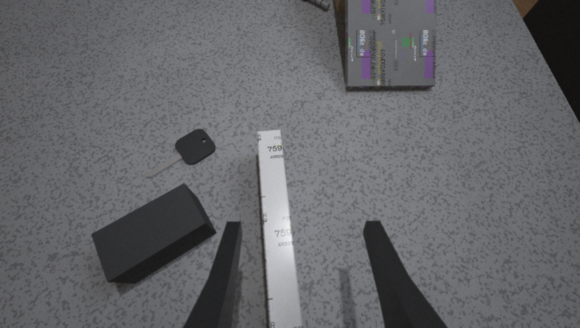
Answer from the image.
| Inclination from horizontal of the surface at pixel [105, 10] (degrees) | 0° |
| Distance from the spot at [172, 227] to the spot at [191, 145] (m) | 0.08 meters |
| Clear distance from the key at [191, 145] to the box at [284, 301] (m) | 0.04 meters |
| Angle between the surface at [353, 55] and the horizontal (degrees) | 29° |
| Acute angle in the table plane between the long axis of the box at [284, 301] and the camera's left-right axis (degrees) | 84° |
